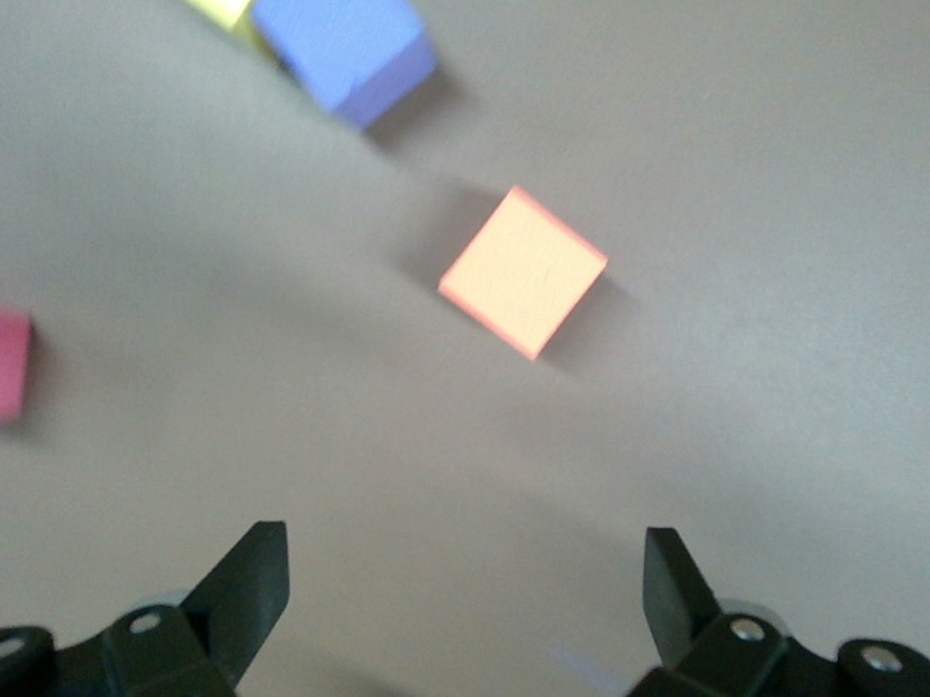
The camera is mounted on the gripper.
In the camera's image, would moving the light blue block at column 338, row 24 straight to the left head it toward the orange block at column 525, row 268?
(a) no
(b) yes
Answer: a
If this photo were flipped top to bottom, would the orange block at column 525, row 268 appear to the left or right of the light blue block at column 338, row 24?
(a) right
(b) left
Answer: a
